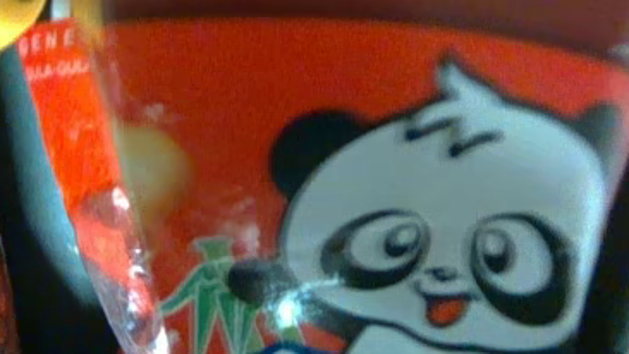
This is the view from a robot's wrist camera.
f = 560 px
Measured from the camera, the point at (97, 263) is 13 centimetres away.
From where the picture was taken, the point at (43, 193) is about 15 centimetres away.
How much farther the point at (19, 246) is than the point at (509, 90) from the camera: 9 centimetres.
From the point at (519, 157) to the point at (97, 263) it is 10 centimetres.
In camera coordinates, the point at (519, 157) has a depth of 7 centimetres.
The estimated depth of the point at (205, 79) from the camera is 6 centimetres.
